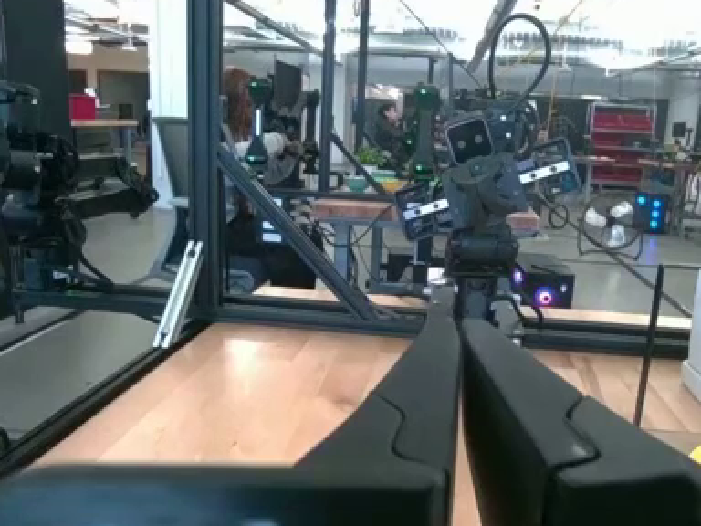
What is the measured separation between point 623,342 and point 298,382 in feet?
1.347

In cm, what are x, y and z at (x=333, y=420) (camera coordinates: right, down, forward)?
(-1.5, 14.6, 55.2)

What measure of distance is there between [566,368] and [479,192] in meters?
0.255

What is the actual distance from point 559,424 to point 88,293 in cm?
88.5

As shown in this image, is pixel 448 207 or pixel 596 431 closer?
pixel 596 431

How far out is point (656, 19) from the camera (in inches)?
145.07

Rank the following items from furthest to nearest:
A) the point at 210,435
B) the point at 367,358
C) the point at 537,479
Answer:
1. the point at 367,358
2. the point at 210,435
3. the point at 537,479

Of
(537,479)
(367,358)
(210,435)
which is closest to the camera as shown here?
(537,479)

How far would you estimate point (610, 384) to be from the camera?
24.86 inches

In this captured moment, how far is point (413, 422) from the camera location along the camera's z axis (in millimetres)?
65

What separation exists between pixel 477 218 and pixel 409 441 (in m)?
0.543

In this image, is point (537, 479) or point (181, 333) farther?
point (181, 333)

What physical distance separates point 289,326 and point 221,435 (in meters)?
0.292

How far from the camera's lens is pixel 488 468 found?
8.0 cm

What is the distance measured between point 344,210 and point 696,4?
3237 mm

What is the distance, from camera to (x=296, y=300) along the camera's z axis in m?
0.837

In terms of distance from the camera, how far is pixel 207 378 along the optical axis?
643 mm

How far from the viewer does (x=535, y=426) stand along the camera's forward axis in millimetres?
64

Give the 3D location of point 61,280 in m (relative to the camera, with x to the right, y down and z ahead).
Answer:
(-0.404, 0.024, 0.860)

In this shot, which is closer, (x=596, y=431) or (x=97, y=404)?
(x=596, y=431)

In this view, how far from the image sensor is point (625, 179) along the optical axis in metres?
3.916

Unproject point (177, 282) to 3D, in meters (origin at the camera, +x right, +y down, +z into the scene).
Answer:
(-0.213, 0.024, 0.755)

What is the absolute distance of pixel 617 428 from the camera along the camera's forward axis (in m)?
0.063
